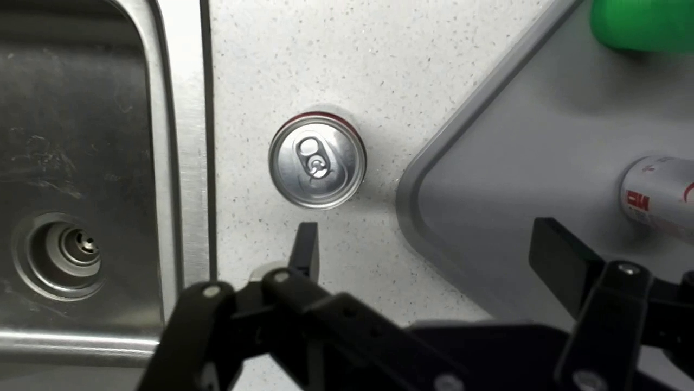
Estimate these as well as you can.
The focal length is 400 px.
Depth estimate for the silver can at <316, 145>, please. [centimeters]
21.4

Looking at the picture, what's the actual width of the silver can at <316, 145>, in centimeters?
5.3

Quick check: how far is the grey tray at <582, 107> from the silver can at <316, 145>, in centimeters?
23.4

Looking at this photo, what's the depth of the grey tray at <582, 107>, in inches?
12.6

